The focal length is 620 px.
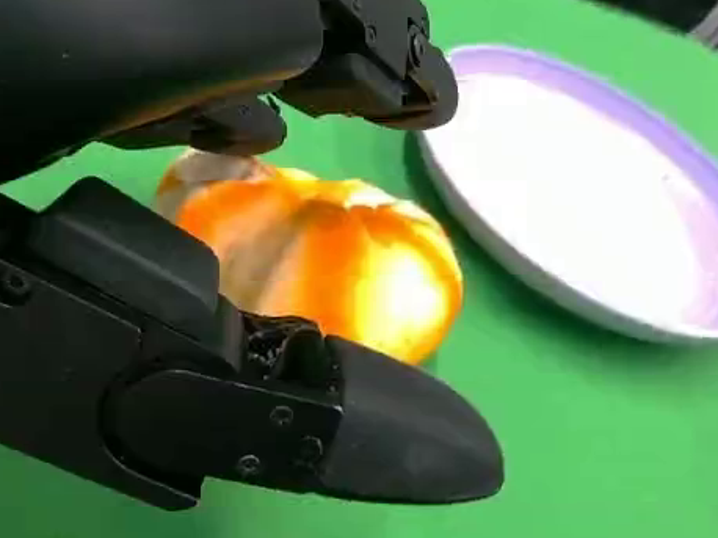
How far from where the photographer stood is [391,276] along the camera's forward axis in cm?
16.5

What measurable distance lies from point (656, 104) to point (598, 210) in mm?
178

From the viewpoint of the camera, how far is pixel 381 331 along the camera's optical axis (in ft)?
0.53

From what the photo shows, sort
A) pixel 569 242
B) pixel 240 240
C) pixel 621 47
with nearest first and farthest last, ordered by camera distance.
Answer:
pixel 240 240, pixel 569 242, pixel 621 47

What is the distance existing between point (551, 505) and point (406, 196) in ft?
0.44

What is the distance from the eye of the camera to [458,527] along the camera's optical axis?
0.18m

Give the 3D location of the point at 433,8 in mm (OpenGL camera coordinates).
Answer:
(50, 177, -409)

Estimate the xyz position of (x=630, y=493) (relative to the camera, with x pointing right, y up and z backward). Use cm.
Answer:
(9.0, -7.5, -21.2)

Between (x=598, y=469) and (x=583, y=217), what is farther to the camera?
(x=583, y=217)

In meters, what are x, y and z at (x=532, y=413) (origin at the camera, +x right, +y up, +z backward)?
(0.059, -0.050, -0.218)

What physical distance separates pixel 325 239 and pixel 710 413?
18.7 centimetres

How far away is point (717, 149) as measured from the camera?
1.396ft

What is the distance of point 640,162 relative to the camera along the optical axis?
35.7 cm

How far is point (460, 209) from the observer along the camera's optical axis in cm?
25.1

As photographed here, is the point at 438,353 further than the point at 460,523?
Yes

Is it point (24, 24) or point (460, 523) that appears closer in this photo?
point (24, 24)

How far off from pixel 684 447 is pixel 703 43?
102.0cm

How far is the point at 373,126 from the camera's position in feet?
0.97

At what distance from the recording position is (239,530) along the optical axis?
15.8 cm

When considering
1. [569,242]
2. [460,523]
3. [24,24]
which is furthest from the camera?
[569,242]

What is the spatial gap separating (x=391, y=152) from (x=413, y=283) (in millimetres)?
133

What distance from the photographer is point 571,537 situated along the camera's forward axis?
193 mm

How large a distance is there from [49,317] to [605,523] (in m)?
0.18
